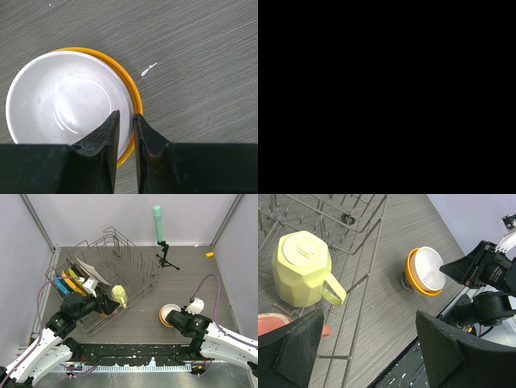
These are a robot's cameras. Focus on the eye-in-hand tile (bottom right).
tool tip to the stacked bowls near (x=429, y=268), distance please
Around 12.4 inches, I'd say.

